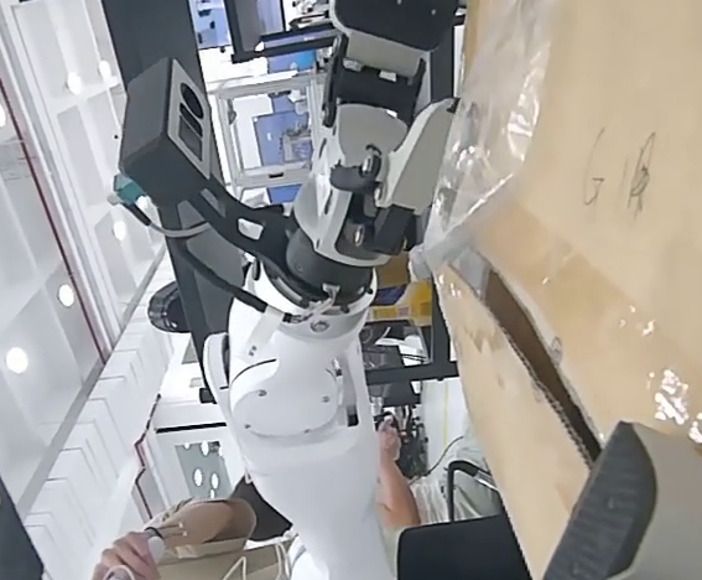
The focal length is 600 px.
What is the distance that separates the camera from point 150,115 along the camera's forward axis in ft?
0.972

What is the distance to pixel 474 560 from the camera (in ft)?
2.631

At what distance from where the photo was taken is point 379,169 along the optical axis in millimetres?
297

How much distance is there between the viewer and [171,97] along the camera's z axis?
0.300 metres

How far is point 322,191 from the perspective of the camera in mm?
321

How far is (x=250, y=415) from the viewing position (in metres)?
0.408
